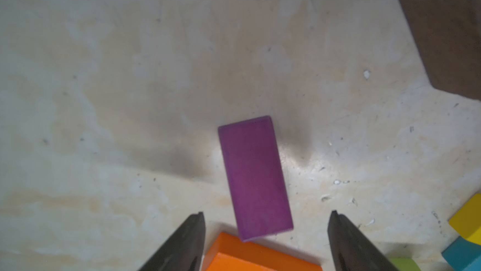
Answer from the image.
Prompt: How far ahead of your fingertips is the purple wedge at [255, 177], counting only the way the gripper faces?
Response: Roughly 9 millimetres ahead of the tips.

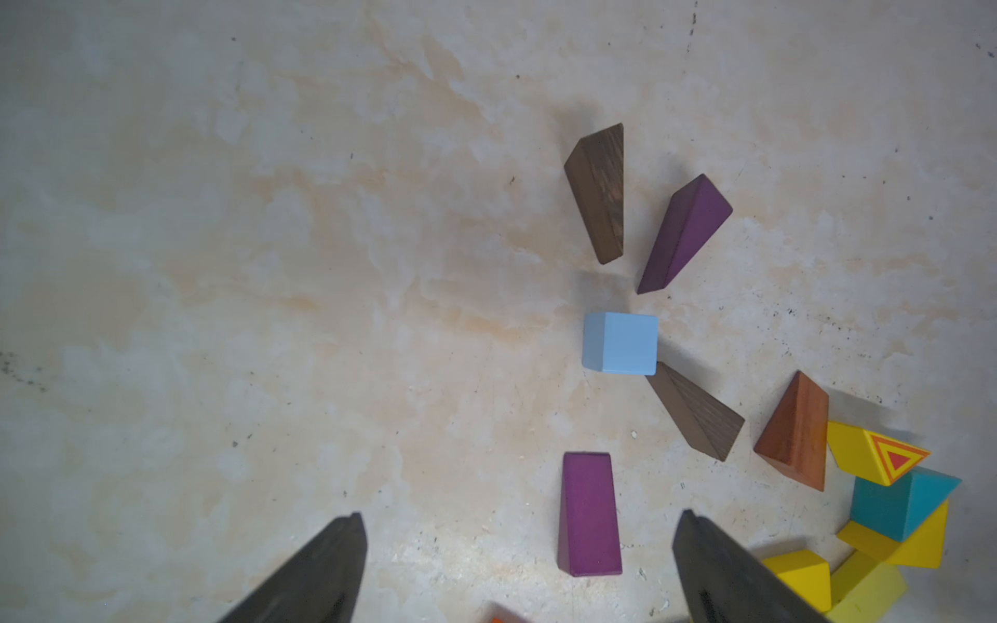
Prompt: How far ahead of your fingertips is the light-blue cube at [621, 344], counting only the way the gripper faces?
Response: Roughly 94 millimetres ahead of the tips.

